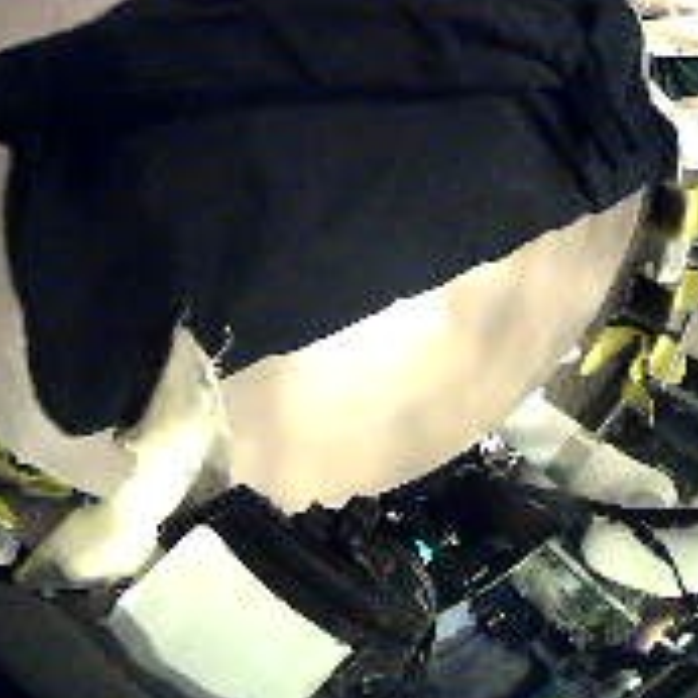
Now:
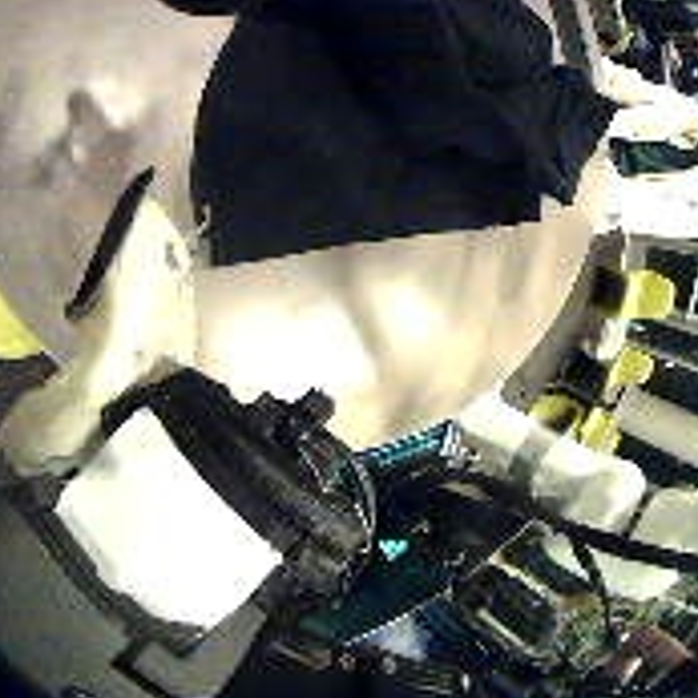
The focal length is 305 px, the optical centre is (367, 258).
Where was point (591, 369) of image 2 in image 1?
[654, 294]
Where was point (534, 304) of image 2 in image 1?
[571, 306]
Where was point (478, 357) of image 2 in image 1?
[500, 386]
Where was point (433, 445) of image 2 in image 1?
[471, 447]
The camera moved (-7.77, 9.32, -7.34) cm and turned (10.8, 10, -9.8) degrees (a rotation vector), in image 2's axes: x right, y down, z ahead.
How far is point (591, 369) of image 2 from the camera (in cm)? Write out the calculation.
Same point in image 1: (654, 294)
Lens distortion: too large to triangulate
Estimated depth ≈ 265.3 cm
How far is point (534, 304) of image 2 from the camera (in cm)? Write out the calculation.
Same point in image 1: (571, 306)
Lens distortion: too large to triangulate
Estimated depth ≈ 42.6 cm
